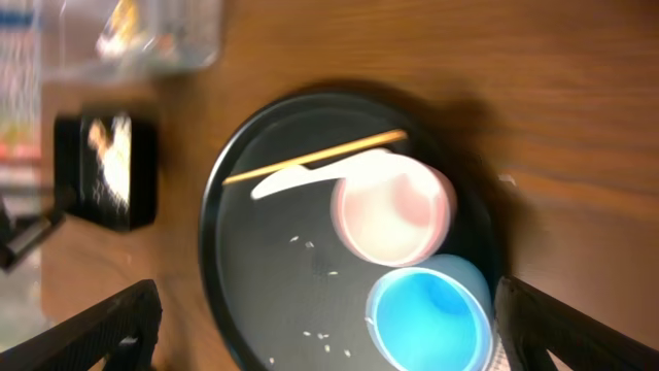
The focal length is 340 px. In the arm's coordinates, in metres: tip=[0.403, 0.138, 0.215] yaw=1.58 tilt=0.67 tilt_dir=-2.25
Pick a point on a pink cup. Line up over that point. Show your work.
Pink cup: pixel (392, 206)
Spot straight below the gripper: (442, 234)
Gap right in the image ≈ -0.038 m
Gap up in the image ≈ 0.015 m
Image right, in the arm's axes = (cos(yaw), sin(yaw)) = (cos(1.58), sin(1.58)) = (-0.009, 1.000)
Image up, in the arm's axes = (-sin(yaw), cos(yaw)) = (-1.000, -0.009)
Move = gap right × image right + gap up × image up = -0.038 × (-0.009, 1.000) + 0.015 × (-1.000, -0.009) = (-0.015, -0.038) m
New position = tip + move = (0.403, 0.138) + (-0.015, -0.038) = (0.388, 0.100) m
Length of the move = √((-0.015)² + (-0.038)²) = 0.041 m
Already lined up (within 0.02 m)? 0.041 ≥ 0.02, so no
